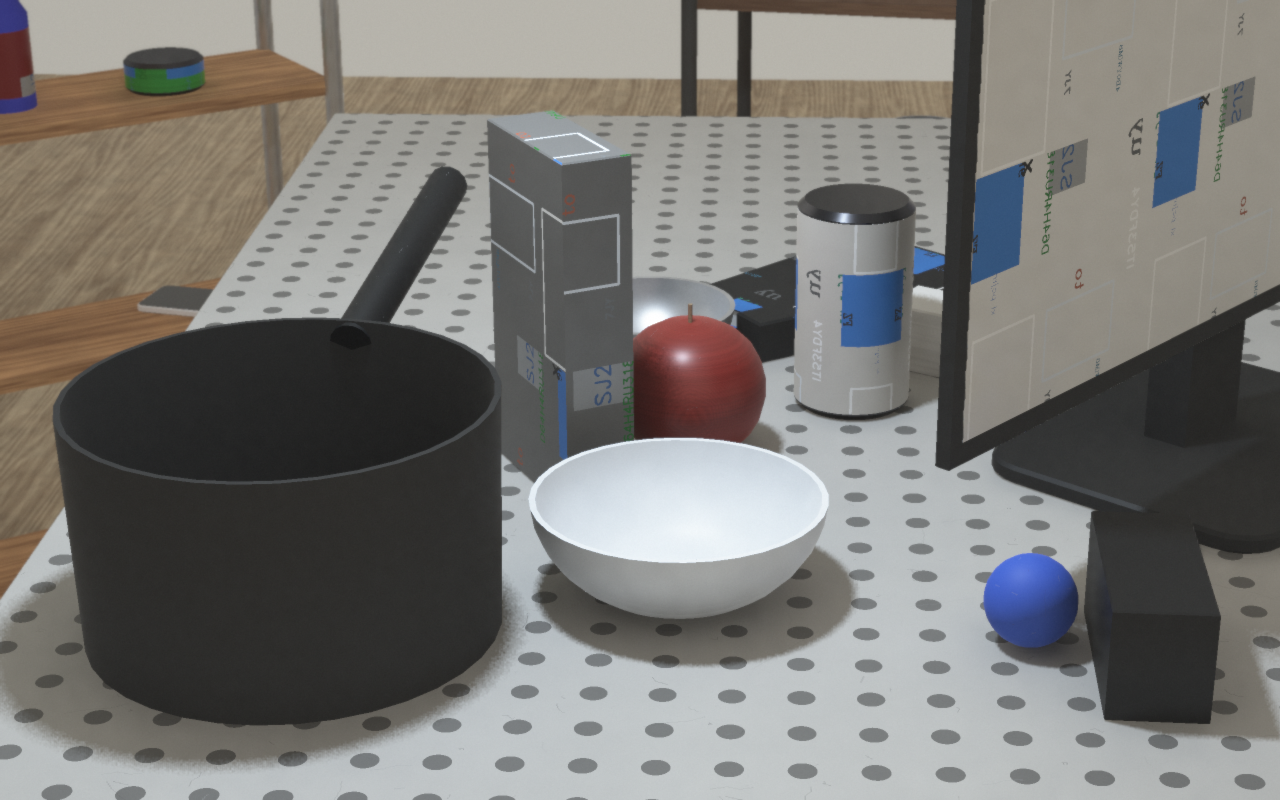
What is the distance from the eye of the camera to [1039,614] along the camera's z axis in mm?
1022

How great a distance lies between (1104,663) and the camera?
989mm

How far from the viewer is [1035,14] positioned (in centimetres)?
100.0

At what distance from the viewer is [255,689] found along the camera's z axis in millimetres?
979

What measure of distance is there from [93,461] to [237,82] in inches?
62.19

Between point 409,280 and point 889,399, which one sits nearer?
point 409,280

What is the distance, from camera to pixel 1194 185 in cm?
114.6

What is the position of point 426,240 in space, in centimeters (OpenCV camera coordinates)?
(-11.2, -8.4, 120.0)

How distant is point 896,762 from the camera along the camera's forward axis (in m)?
0.95

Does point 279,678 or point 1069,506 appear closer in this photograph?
point 279,678

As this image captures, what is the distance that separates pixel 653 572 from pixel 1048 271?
0.23 m

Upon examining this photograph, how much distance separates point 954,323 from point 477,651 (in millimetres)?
260

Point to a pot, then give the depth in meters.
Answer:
(291, 553), 0.954 meters

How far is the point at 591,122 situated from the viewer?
1893mm

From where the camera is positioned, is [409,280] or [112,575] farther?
[409,280]

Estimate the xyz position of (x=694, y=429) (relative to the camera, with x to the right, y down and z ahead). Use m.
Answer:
(0.029, 0.016, 1.209)

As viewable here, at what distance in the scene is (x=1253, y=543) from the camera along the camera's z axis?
3.710 ft

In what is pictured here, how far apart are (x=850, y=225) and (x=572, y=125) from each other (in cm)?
17.3
